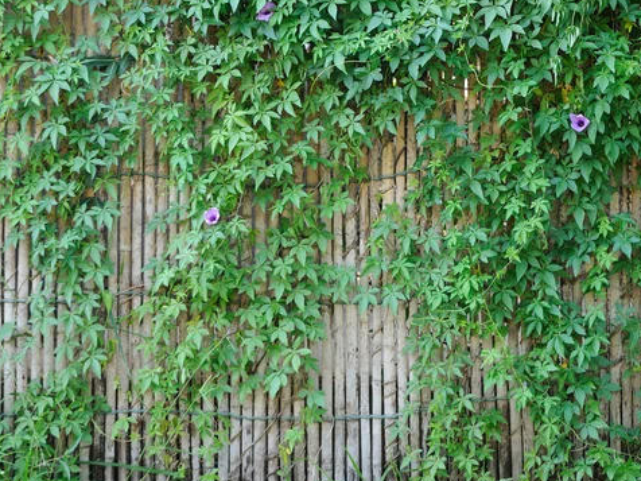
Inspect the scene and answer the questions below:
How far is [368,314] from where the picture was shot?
4.11 meters

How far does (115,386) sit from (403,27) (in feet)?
6.31

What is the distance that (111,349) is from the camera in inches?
160

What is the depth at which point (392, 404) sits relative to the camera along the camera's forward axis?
4.11 m

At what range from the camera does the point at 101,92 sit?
408cm

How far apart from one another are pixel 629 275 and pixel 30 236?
257cm

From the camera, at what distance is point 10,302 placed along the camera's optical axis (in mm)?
4045

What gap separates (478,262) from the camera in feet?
13.1

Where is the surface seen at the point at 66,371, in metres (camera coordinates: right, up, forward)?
(-1.05, -0.54, 3.92)

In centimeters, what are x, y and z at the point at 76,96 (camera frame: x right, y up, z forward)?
(-102, 60, 395)

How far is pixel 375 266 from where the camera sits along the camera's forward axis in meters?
4.02

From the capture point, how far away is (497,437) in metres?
4.01

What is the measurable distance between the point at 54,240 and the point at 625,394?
2520 mm

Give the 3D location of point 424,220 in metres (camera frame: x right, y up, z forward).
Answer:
(0.45, 0.09, 4.09)

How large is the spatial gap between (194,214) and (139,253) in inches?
13.3

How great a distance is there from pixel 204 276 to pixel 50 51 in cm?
115

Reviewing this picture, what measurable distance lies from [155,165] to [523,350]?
178 centimetres

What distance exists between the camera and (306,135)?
4.06 metres
